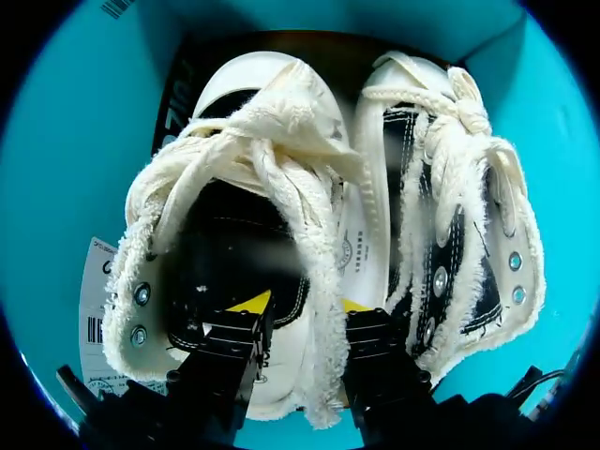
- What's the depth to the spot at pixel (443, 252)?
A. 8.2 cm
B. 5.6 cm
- B. 5.6 cm
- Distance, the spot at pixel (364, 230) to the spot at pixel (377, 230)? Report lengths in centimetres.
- 3.0 cm.
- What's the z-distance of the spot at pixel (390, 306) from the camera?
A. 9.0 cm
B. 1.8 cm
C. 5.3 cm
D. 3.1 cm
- A. 9.0 cm
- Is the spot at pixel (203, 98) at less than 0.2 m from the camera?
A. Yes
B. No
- A. Yes
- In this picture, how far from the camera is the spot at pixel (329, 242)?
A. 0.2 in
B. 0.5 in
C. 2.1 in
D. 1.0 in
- C. 2.1 in
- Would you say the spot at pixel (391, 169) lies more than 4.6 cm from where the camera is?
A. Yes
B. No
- A. Yes
